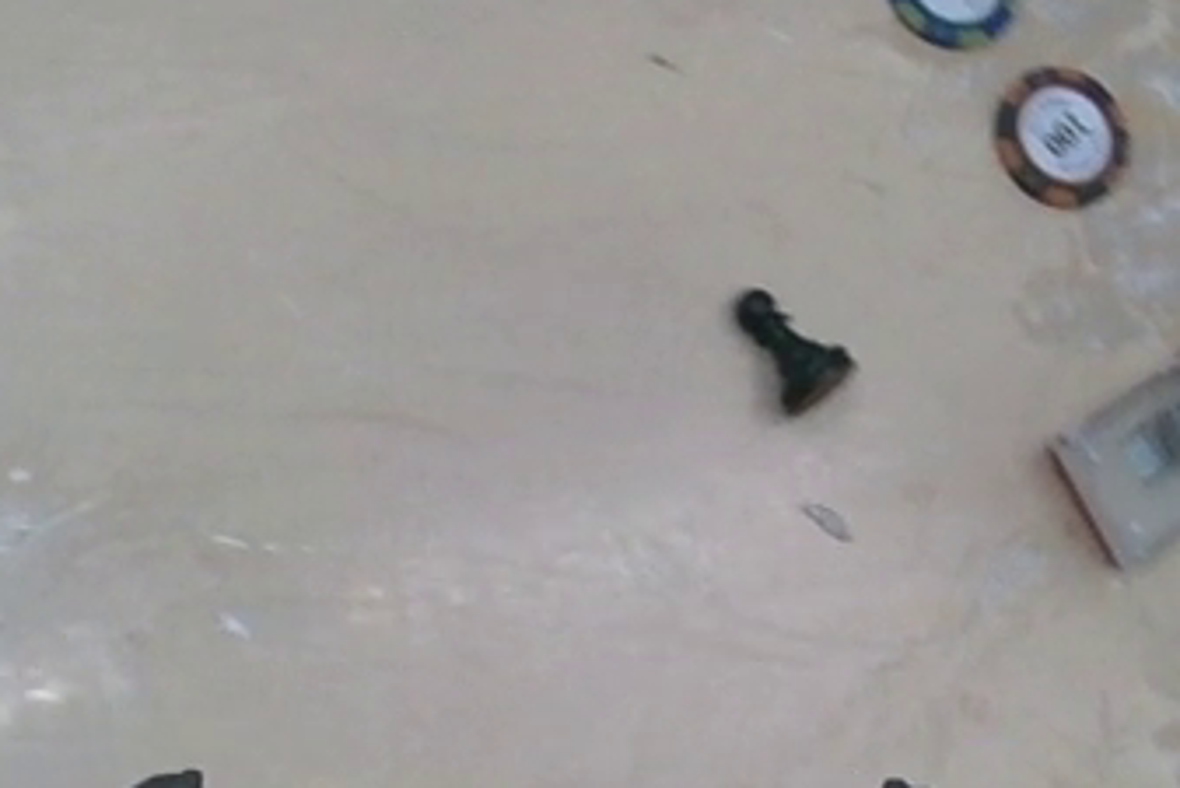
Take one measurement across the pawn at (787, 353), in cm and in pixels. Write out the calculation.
True span ≈ 3.4 cm
Edges: (735, 301), (829, 395)
Apparent span = √((829 - 735)² + (395 - 301)²) = 133 px
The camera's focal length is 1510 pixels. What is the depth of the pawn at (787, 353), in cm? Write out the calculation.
Distance = focal length · true span / apparent span = 1510 · 3.4 / 133 = 38.6 cm
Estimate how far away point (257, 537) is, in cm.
34.8
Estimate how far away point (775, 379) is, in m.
0.382
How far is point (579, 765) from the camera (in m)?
0.358
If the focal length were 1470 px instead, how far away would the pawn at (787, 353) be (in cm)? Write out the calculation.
Distance = focal length · true span / apparent span = 1470 · 3.4 / 133 = 37.6 cm
